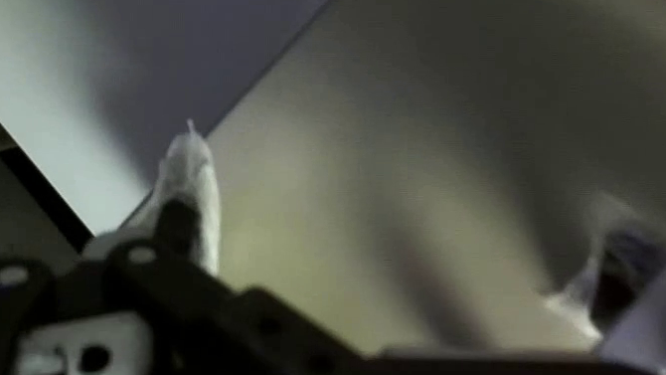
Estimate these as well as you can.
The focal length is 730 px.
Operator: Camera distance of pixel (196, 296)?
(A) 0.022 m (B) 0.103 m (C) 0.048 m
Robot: (B) 0.103 m
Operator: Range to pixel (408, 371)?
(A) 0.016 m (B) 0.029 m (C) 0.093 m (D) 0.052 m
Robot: (C) 0.093 m
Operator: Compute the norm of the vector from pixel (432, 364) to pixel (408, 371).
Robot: 0.004 m.
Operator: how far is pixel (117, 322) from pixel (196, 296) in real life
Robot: 0.015 m.
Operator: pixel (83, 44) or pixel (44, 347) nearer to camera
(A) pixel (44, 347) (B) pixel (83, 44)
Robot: (A) pixel (44, 347)
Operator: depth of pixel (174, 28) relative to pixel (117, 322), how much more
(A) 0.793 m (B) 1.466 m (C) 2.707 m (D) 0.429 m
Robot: (D) 0.429 m
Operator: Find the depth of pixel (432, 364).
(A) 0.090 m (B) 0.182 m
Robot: (A) 0.090 m
